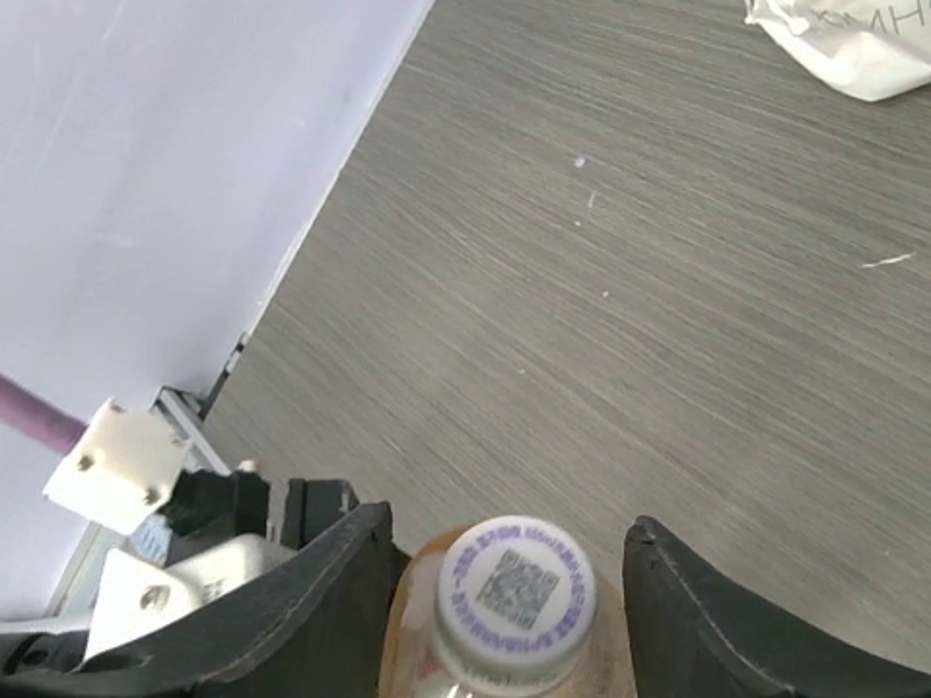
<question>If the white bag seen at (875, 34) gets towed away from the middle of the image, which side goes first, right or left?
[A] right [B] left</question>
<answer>A</answer>
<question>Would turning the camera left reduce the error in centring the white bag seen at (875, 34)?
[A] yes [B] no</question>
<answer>B</answer>
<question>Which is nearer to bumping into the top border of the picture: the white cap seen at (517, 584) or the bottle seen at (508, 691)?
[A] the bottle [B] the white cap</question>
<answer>B</answer>
